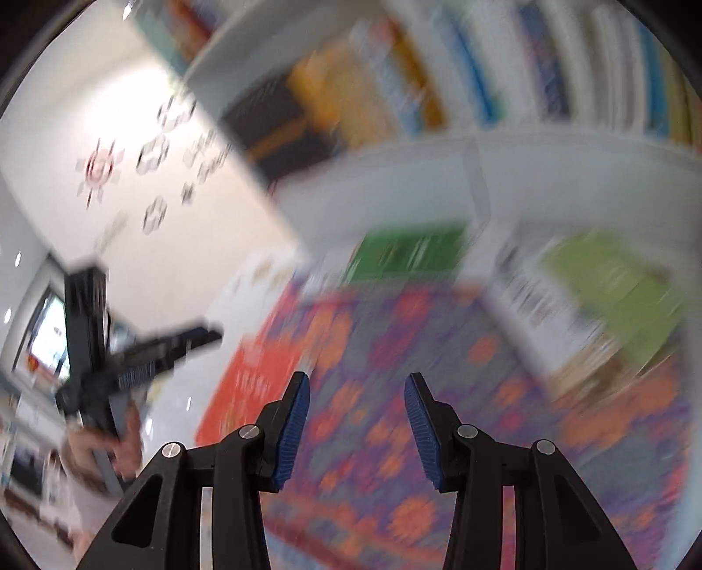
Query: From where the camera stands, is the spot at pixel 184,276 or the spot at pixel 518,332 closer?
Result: The spot at pixel 518,332.
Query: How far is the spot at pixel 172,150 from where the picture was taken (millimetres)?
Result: 1203 mm.
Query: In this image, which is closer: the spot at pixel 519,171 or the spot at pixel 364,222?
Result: The spot at pixel 519,171.
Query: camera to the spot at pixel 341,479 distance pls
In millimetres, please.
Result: 291 mm.
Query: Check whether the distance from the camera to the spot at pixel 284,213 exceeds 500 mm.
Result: Yep.
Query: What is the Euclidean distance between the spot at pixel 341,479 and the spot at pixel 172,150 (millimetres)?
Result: 1905 mm.
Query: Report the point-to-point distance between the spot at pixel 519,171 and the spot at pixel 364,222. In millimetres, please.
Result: 340 mm.
